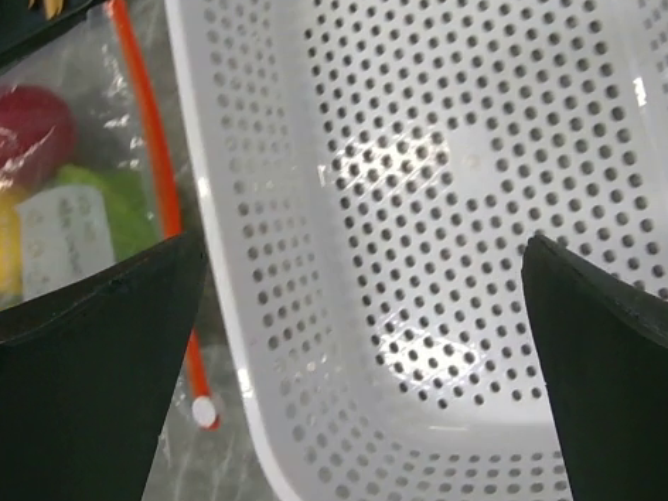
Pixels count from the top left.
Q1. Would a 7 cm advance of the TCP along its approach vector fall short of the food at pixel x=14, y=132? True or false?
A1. true

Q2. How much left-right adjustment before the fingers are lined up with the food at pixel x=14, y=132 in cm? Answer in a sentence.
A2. The lateral move that lines the hand up with the food at pixel x=14, y=132 is 22.3 cm left.

